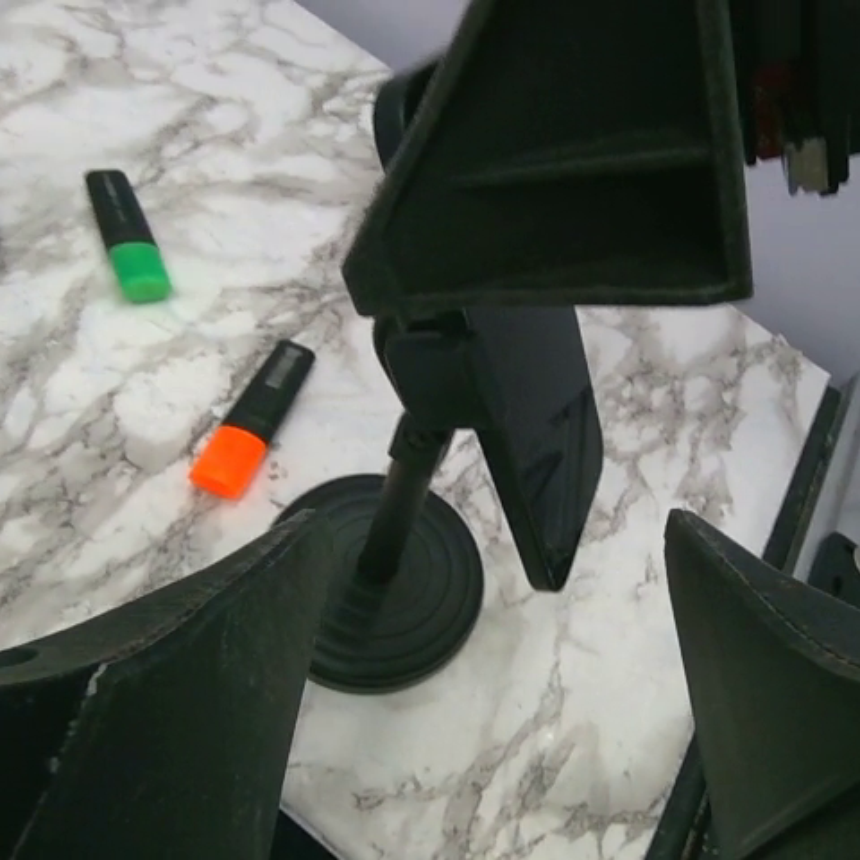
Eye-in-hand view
Answer down or up: on screen, which way is the black round-based stand seen at [402, 610] from the orange marker seen at [226, 466]? down
From the orange marker seen at [226, 466], which vertical direction in the image leads to the green marker seen at [135, 258]? Say up or down. up
From the camera's view, to reach the black round-based stand seen at [402, 610], which way must the orange marker seen at [226, 466] travel horizontally? right
To get to the black round-based stand seen at [402, 610] in this view, which way must the green marker seen at [135, 258] slide, left or right? right
